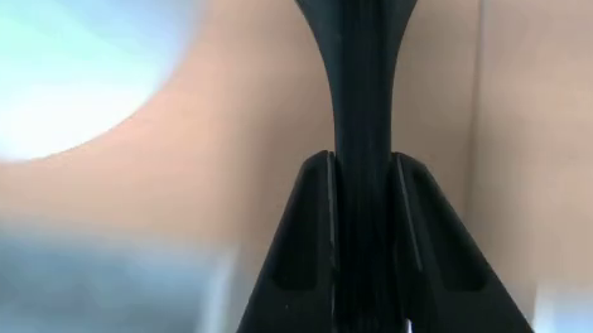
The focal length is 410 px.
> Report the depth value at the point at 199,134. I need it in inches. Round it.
8 inches
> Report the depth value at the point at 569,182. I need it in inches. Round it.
7 inches
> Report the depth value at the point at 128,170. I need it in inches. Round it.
9 inches
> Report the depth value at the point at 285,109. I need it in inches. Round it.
8 inches
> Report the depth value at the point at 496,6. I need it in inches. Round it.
8 inches
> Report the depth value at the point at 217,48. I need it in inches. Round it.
8 inches
